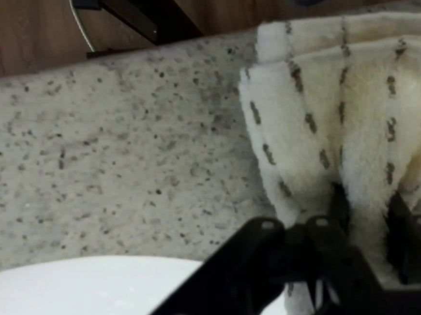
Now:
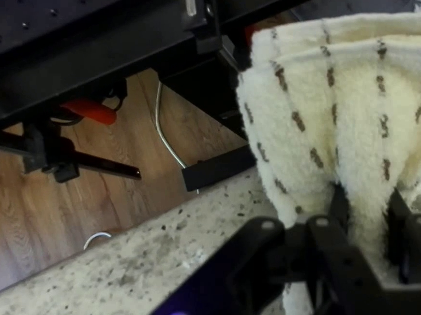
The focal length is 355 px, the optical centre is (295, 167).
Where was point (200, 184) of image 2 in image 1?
hidden
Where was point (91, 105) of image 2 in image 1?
out of view
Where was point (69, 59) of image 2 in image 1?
out of view
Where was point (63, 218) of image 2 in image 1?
out of view
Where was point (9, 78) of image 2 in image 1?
out of view
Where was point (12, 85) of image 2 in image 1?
out of view
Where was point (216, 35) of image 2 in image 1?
out of view
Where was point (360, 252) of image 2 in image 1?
on the gripper
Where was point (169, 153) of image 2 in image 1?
[78, 30]
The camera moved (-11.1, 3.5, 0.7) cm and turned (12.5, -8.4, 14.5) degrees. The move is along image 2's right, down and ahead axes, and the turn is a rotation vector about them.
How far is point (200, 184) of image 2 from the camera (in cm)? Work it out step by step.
Same point in image 1: hidden, so can't triangulate
Estimated depth ≈ 106.9 cm
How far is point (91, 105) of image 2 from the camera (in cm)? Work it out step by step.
Same point in image 1: out of view, so can't triangulate
Estimated depth ≈ 41.7 cm
